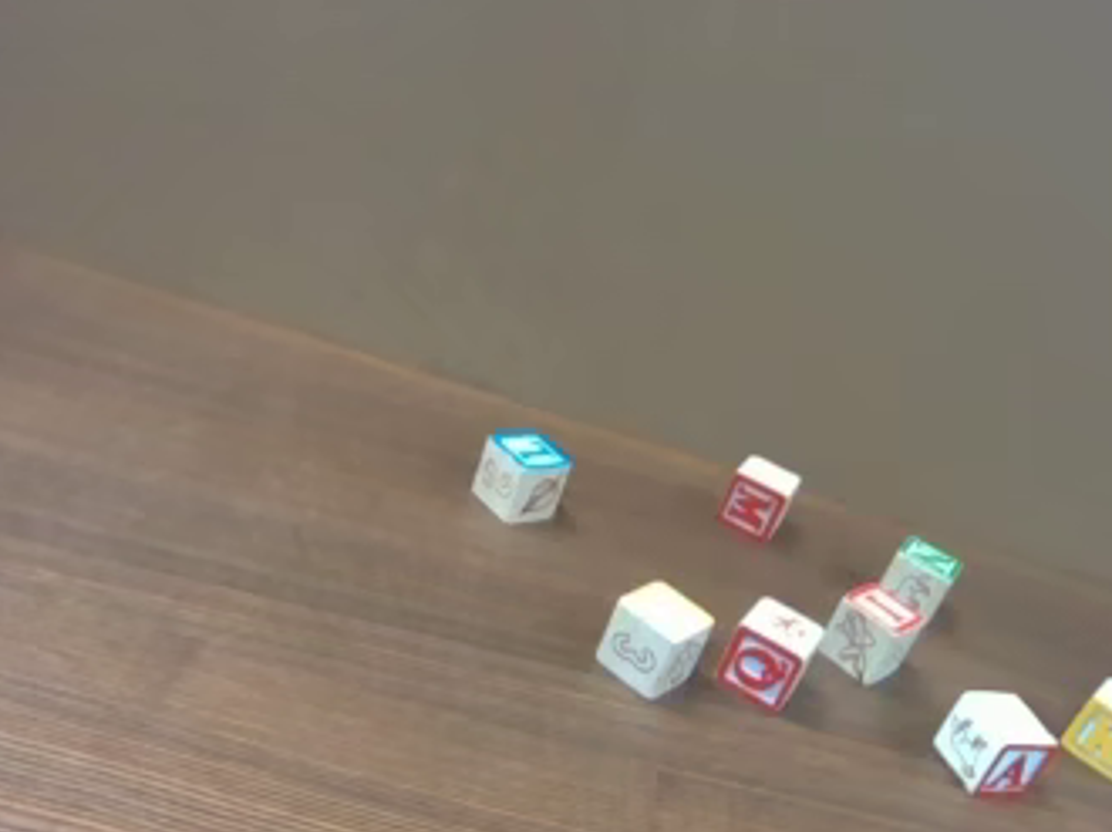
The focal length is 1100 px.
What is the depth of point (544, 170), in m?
0.57
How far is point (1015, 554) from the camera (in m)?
0.67
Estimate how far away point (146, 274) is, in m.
0.60
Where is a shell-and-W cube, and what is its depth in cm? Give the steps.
Position in the image: (520, 480)
Edge pixels: (508, 519), (536, 433)
Size in pixels = √((536 − 508)² + (519 − 433)²) = 90 px
True size ≈ 4.2 cm
Distance = focal length × true size / size in pixels = 1100 × 4.2 / 90 = 51.3 cm
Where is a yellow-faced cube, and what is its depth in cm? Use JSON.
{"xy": [1110, 732], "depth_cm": 47.8}
